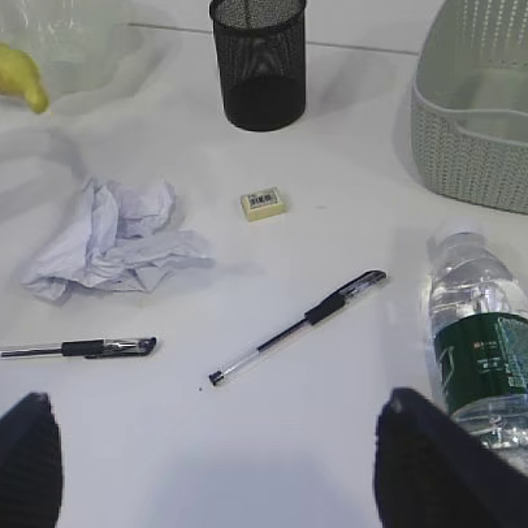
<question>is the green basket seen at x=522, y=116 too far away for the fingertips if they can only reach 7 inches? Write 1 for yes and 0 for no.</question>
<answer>1</answer>
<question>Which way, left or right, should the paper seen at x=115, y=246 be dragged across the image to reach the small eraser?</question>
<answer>right</answer>
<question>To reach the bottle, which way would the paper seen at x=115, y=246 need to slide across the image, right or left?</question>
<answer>right</answer>
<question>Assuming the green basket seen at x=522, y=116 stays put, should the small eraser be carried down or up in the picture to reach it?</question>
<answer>up</answer>
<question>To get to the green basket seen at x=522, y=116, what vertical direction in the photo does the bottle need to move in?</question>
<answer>up</answer>
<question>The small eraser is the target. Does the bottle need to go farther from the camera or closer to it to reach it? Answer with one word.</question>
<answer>farther</answer>
